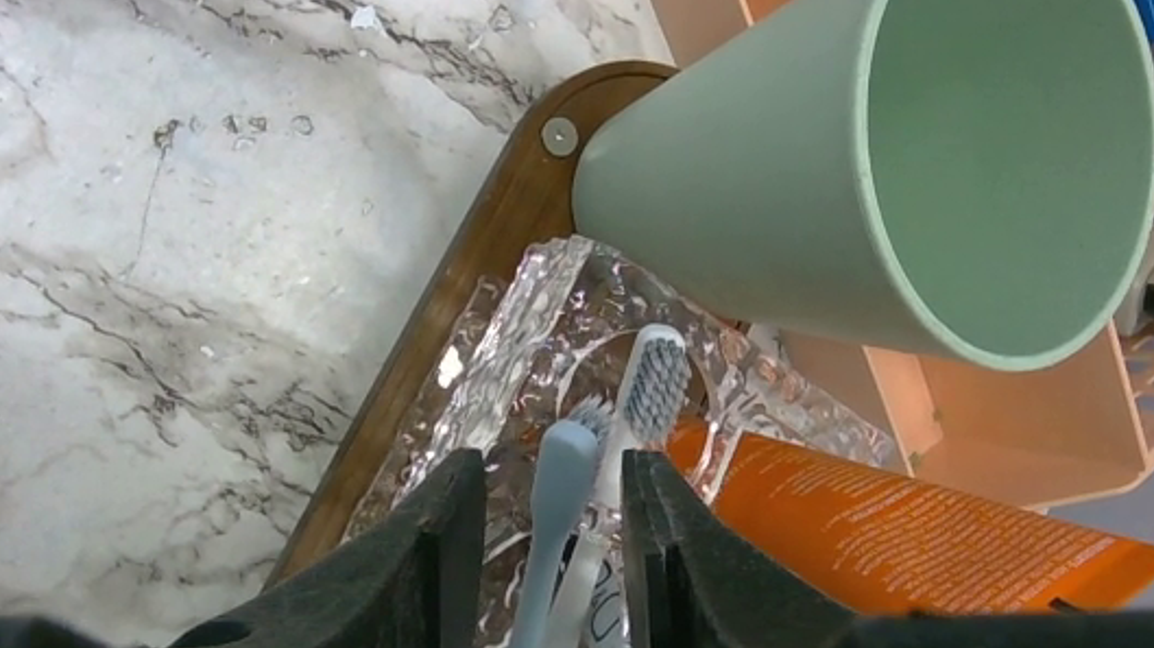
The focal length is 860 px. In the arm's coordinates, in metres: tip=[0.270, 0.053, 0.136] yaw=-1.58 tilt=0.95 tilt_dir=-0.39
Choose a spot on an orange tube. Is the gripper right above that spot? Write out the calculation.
Orange tube: at (917, 537)
Where the gripper would land: (542, 459)
Offset right in the image ≈ 0.061 m
Offset up in the image ≈ -0.015 m
Image right, in the arm's axes = (cos(yaw), sin(yaw)) = (cos(-1.58), sin(-1.58)) = (-0.009, -1.000)
Image up, in the arm's axes = (-sin(yaw), cos(yaw)) = (1.000, -0.009)
Move = offset right × image right + offset up × image up = 0.061 × (-0.009, -1.000) + (-0.015) × (1.000, -0.009) = (-0.016, -0.061) m
Target = tip + move = (0.270, 0.053) + (-0.016, -0.061) = (0.254, -0.008) m
Distance to move = √((-0.016)² + (-0.061)²) = 0.063 m
Lined up (within 0.02 m)? 0.063 ≥ 0.02, so no
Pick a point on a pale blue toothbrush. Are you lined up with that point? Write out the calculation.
Pale blue toothbrush: at (550, 553)
Where the gripper would land: (542, 459)
Offset right in the image ≈ 0.006 m
Offset up in the image ≈ -0.020 m
Image right, in the arm's axes = (cos(yaw), sin(yaw)) = (cos(-1.58), sin(-1.58)) = (-0.009, -1.000)
Image up, in the arm's axes = (-sin(yaw), cos(yaw)) = (1.000, -0.009)
Move = offset right × image right + offset up × image up = 0.006 × (-0.009, -1.000) + (-0.020) × (1.000, -0.009) = (-0.020, -0.006) m
Target = tip + move = (0.270, 0.053) + (-0.020, -0.006) = (0.250, 0.047) m
Distance to move = √((-0.020)² + (-0.006)²) = 0.021 m
Lined up (within 0.02 m)? 0.021 ≥ 0.02, so no
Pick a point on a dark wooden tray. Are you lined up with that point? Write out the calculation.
Dark wooden tray: at (472, 271)
Where the gripper would land: (542, 459)
Offset right in the image ≈ 0.021 m (as if seen from straight overhead; perspective puts the point's pixel left of the landing spot)
Offset up in the image ≈ 0.040 m
Image right, in the arm's axes = (cos(yaw), sin(yaw)) = (cos(-1.58), sin(-1.58)) = (-0.009, -1.000)
Image up, in the arm's axes = (-sin(yaw), cos(yaw)) = (1.000, -0.009)
Move = offset right × image right + offset up × image up = 0.021 × (-0.009, -1.000) + 0.040 × (1.000, -0.009) = (0.040, -0.021) m
Target = tip + move = (0.270, 0.053) + (0.040, -0.021) = (0.310, 0.032) m
Distance to move = √(0.040² + (-0.021)²) = 0.045 m
Lined up (within 0.02 m)? 0.045 ≥ 0.02, so no
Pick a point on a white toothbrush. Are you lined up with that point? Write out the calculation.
White toothbrush: at (653, 387)
Where the gripper would land: (542, 459)
Offset right in the image ≈ 0.024 m
Offset up in the image ≈ 0.011 m
Image right, in the arm's axes = (cos(yaw), sin(yaw)) = (cos(-1.58), sin(-1.58)) = (-0.009, -1.000)
Image up, in the arm's axes = (-sin(yaw), cos(yaw)) = (1.000, -0.009)
Move = offset right × image right + offset up × image up = 0.024 × (-0.009, -1.000) + 0.011 × (1.000, -0.009) = (0.011, -0.024) m
Target = tip + move = (0.270, 0.053) + (0.011, -0.024) = (0.281, 0.029) m
Distance to move = √(0.011² + (-0.024)²) = 0.026 m
Lined up (within 0.02 m)? 0.026 ≥ 0.02, so no
